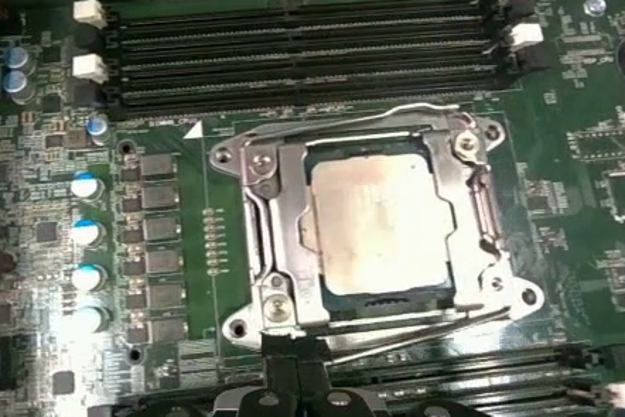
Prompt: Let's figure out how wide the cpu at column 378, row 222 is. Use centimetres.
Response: Around 4.5 centimetres, I'd say.

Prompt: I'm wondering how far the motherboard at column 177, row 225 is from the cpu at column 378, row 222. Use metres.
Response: That's roughly 0.065 metres.

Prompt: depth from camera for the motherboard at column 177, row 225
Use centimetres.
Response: Depth: 18.2 centimetres.

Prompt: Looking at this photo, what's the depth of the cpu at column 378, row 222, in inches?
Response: The camera is 7.1 inches from the cpu at column 378, row 222.

